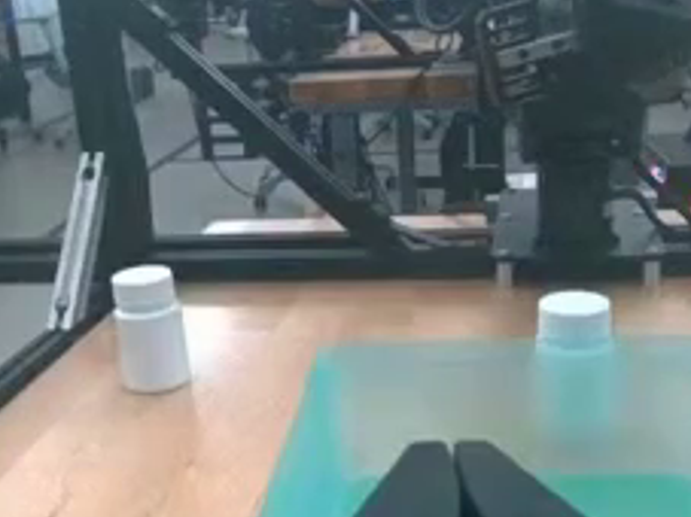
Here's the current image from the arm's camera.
pixel [302, 345] camera depth (inches) ... 26
closer to viewer pixel [162, 342] vs pixel [625, 460] ... pixel [625, 460]
depth of pixel [372, 317] (inches) ... 27
